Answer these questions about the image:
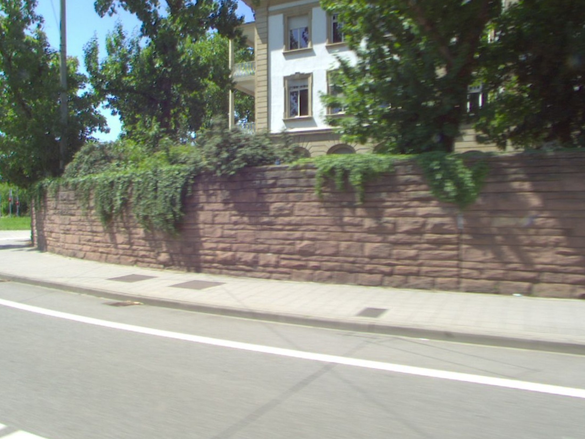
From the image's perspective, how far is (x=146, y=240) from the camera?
1368cm

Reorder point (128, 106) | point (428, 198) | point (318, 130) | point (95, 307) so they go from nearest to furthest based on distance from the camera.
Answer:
point (95, 307)
point (428, 198)
point (128, 106)
point (318, 130)

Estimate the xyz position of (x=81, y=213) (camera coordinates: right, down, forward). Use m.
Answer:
(-6.56, -0.19, 15.79)

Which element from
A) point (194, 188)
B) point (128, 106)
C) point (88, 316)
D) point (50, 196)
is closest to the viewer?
point (88, 316)

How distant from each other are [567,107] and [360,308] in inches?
279

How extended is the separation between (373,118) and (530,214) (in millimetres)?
6380

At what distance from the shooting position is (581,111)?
12.2 metres

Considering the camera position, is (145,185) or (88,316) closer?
(88,316)

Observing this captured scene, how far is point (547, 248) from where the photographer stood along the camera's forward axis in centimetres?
941

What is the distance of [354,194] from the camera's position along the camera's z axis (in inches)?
420

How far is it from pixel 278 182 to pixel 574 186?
17.7ft

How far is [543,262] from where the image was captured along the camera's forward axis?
371 inches

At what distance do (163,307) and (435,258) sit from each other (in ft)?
16.6

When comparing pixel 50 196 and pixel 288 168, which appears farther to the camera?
pixel 50 196

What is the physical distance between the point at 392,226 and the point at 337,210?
115 cm

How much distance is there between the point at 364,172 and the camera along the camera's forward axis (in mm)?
10405

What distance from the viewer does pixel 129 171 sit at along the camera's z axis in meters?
14.6

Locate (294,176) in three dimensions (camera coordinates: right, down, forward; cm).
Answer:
(3, -87, 1122)

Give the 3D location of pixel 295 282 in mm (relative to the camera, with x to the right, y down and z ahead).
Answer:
(38, 1278, 11168)

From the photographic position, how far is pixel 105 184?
47.8 feet

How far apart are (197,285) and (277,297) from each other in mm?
2135

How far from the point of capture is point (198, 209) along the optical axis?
12.5 m

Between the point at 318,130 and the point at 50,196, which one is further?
the point at 318,130
